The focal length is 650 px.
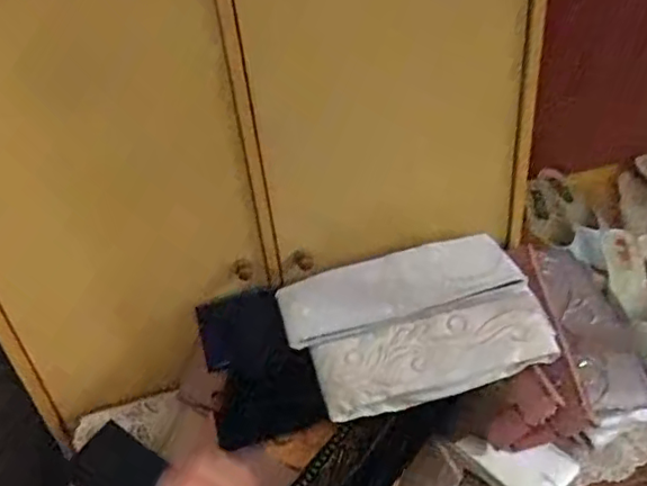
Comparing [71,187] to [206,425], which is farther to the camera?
[206,425]

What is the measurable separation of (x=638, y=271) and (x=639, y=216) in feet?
0.62

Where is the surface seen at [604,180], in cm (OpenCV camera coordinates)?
(54.6, -12.1, 127.1)

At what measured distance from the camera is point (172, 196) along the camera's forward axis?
69.1 centimetres

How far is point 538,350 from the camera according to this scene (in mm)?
736

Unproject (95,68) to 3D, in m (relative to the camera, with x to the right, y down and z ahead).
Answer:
(-0.250, -0.191, 0.713)

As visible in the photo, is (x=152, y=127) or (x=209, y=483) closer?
(x=209, y=483)

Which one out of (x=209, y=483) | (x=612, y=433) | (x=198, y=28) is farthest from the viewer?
(x=612, y=433)

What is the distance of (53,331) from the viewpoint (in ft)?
2.70

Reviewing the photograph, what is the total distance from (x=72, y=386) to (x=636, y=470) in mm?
719

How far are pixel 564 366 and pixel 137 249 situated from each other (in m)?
0.50

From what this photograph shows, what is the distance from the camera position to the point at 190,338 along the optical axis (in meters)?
0.80

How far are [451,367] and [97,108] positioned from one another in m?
0.48

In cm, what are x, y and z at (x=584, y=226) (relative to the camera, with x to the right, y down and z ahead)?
(45.2, -2.8, 113.4)

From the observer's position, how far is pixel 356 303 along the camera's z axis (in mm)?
791

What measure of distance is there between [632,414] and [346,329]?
343mm

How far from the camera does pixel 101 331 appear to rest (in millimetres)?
804

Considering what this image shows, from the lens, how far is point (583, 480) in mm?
750

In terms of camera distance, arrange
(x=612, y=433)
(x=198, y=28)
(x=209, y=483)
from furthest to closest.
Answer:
(x=612, y=433), (x=198, y=28), (x=209, y=483)

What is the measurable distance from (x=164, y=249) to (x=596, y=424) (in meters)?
0.52

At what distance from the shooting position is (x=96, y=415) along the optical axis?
868 mm

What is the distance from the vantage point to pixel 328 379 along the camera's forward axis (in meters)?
0.74

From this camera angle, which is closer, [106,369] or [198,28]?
[198,28]
